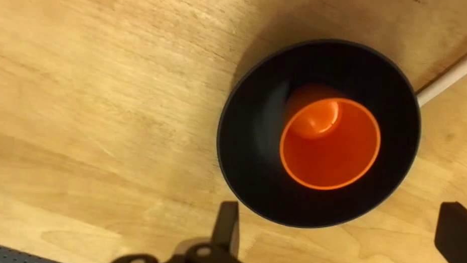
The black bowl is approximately 17.1cm in width.
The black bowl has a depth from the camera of 31.3cm.
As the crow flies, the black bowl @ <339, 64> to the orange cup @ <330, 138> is 7.3cm.
